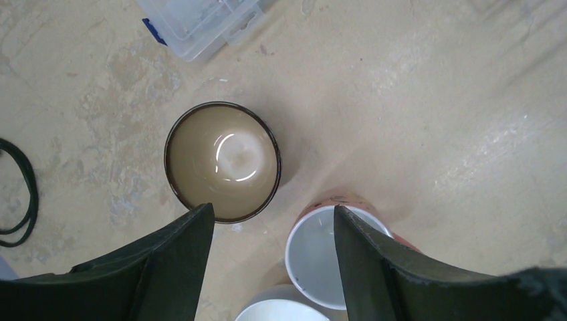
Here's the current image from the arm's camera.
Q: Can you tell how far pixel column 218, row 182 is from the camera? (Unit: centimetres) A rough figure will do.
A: Approximately 31 cm
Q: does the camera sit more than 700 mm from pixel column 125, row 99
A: No
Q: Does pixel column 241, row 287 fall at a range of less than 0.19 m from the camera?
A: No
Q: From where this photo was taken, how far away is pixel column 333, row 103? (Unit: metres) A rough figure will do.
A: Approximately 0.29 m
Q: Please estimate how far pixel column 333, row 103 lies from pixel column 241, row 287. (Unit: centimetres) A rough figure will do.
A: Approximately 24 cm
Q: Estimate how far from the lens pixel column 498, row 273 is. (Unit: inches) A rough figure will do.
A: Approximately 11 in
